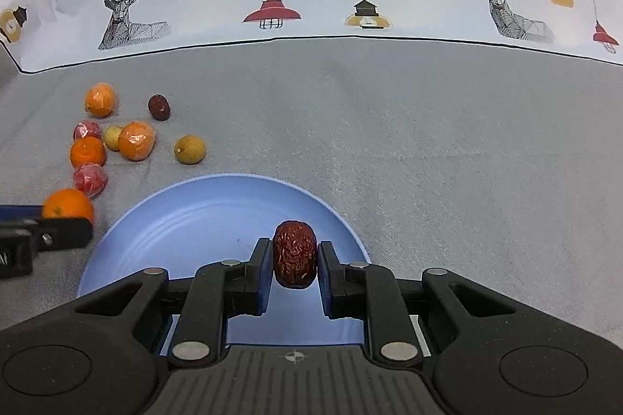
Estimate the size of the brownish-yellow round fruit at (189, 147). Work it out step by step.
True size ≈ 2.6 cm
Opposite edges: (189, 135), (189, 164)
Apparent size = 164 − 135 = 29 px
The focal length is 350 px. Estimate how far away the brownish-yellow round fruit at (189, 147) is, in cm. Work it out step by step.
Depth = focal length × true size ÷ apparent size = 350 × 2.6 ÷ 29 = 31.4 cm
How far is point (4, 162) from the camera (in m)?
0.32
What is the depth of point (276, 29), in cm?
46.3
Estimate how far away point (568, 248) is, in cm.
22.3
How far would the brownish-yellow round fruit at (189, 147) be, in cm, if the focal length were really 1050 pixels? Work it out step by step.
Depth = focal length × true size ÷ apparent size = 1050 × 2.6 ÷ 29 = 94.1 cm
